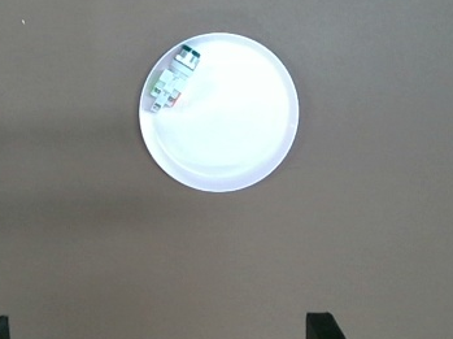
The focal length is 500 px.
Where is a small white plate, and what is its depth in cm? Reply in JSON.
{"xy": [227, 133], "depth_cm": 59.9}
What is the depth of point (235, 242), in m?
0.62
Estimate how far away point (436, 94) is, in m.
0.59
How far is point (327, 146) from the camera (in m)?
0.60
